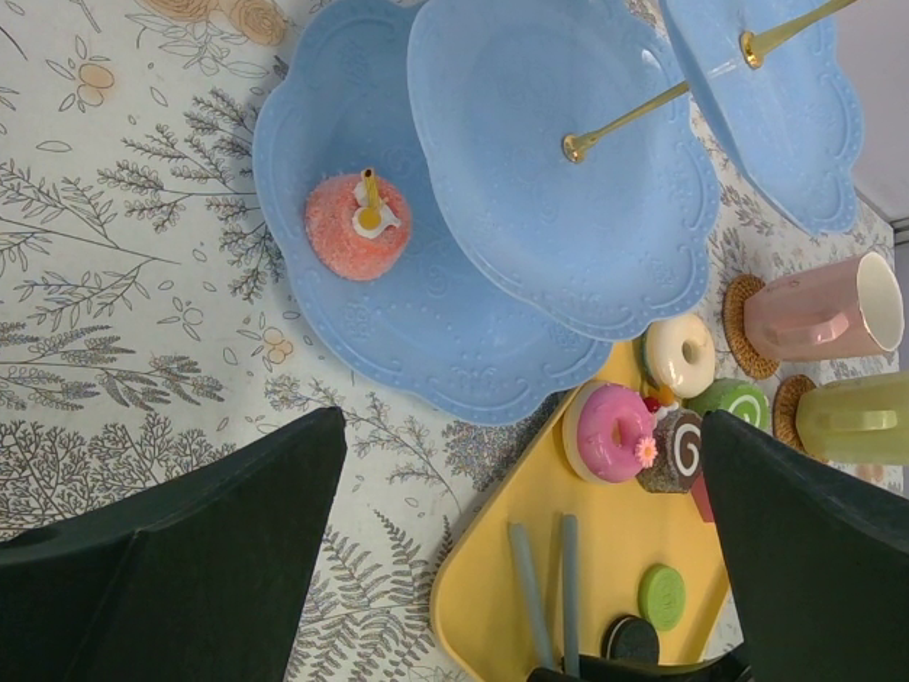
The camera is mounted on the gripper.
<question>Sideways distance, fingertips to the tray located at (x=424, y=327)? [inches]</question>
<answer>2.4 to the left</answer>
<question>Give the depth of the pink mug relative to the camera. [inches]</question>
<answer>19.2</answer>
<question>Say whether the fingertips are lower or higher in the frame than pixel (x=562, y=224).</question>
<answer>lower</answer>
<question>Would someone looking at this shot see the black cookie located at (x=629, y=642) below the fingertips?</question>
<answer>yes</answer>
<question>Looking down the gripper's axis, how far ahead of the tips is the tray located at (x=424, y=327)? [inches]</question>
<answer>6.1</answer>
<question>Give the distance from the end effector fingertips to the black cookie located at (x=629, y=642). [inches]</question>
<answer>12.8</answer>
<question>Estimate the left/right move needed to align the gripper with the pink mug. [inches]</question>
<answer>9.1 to the right</answer>
